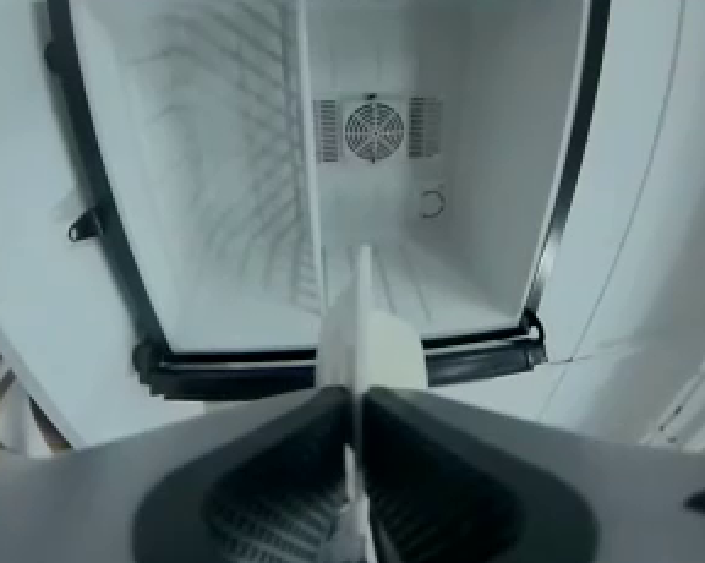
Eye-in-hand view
### For my depth test, please say which of the round fan near (375, 126) and pixel (67, 91) is the farther object. Use a full sentence.
Given the round fan near (375, 126) and pixel (67, 91), the farther one from the lens is the round fan near (375, 126).

### the depth at the fridge near (89, 182)? Tell me briefly.
The depth of the fridge near (89, 182) is 27.8 centimeters.

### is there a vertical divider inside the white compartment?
yes, a thin white divider runs down the middle of it.

### Estimate the distance from the camera to pixel (77, 150). Tell me briefly.
The camera sees pixel (77, 150) at a depth of 28.1 centimeters.

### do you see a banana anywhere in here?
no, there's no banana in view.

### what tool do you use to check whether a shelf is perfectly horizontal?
a spirit level

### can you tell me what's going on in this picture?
a gripper is holding something white in front of an open portable cooler or small fridge with a white interior and a round vent at the back.

